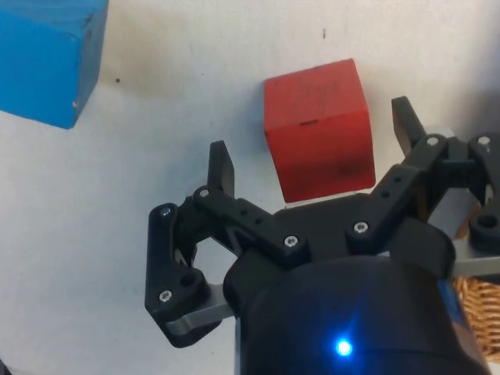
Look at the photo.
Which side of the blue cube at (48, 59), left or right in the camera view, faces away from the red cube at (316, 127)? Left
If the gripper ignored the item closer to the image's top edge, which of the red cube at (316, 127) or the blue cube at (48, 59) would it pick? The red cube
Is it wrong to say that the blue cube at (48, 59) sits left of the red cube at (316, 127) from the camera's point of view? No
